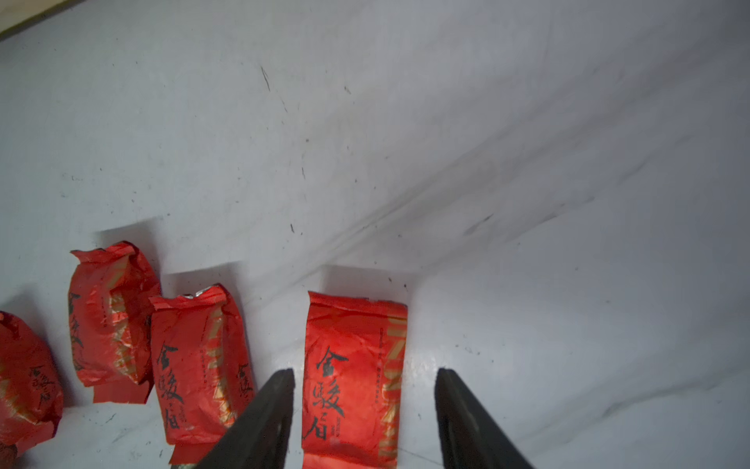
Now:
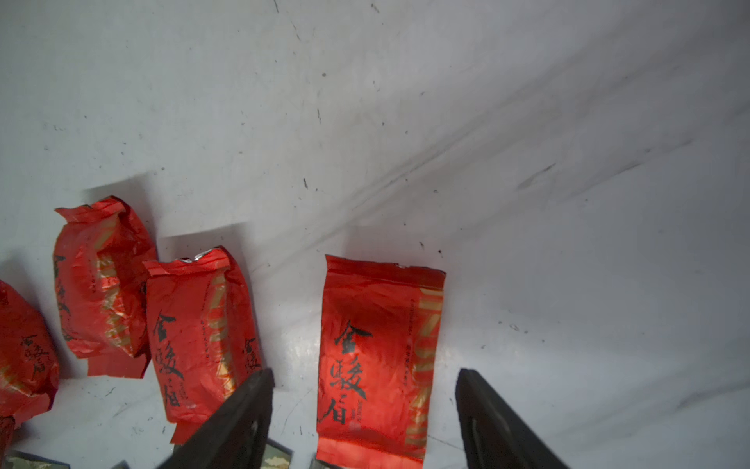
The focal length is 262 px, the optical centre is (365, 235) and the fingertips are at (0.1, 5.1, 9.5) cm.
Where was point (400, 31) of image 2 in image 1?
[368, 108]
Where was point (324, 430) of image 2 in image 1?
[308, 446]
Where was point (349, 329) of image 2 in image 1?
[329, 355]
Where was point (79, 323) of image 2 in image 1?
[90, 354]
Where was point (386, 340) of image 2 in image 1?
[360, 363]
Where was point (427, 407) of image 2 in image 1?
[396, 422]
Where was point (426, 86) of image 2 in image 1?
[389, 151]
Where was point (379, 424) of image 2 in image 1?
[356, 439]
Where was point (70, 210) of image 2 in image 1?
[85, 253]
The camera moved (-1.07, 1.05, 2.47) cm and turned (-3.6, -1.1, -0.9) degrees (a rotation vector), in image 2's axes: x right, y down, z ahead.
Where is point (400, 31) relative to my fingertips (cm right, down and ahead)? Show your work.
In image 1: (368, 108)
Lens distortion: small
With the camera's turn undone = (368, 108) rotated by (3.6, 1.1, 0.9) degrees = (375, 87)
Parallax in y = 87 - 31 = 56 px
Pixels from centre = 87 - 235 = -148 px
Depth = (focal length · move down - pixels from centre · move ahead) / parallax = (262 · 1.05 - (-148) · 2.47) / 56 = (275.1 - (-365.56)) / 56 = 640.66 / 56 = 11.4 cm
Right of the camera ≈ 1.6 cm
Down from the camera ≈ -8.3 cm
Offset = (right, down, depth) - fingertips = (1.6, -8.3, 11.4) - (0.1, 5.1, 9.5) = (1.5, -13.4, 1.9) cm
Between the fingers? no
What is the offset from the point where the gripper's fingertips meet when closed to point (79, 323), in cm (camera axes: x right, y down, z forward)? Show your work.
In image 1: (90, 354)
Lens distortion: small
With the camera's turn undone = (90, 354) rotated by (3.6, 1.1, 0.9) degrees = (105, 329)
Parallax in x = 105 - 79 = 26 px
Pixels from centre = 105 - 365 = -260 px
Depth = (focal length · move right - pixels from centre · move ahead) / parallax = (262 · (-1.07) - (-260) · 2.47) / 26 = (-280.34 - (-642.2)) / 26 = 361.86 / 26 = 13.9 cm
Right of the camera ≈ -15.2 cm
Down from the camera ≈ 4.4 cm
Offset = (right, down, depth) - fingertips = (-15.2, 4.4, 13.9) - (0.1, 5.1, 9.5) = (-15.3, -0.7, 4.4) cm
Between the fingers? no
